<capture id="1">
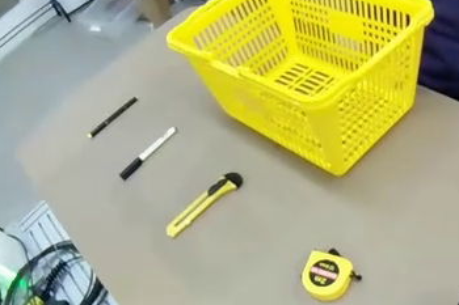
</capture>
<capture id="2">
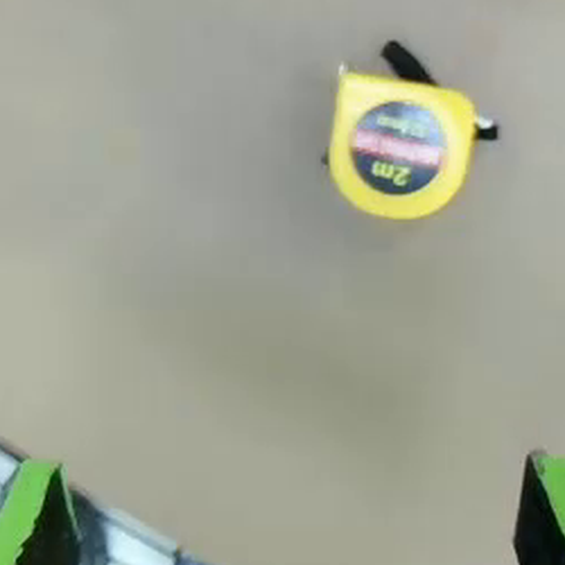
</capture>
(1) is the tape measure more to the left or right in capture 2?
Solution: right
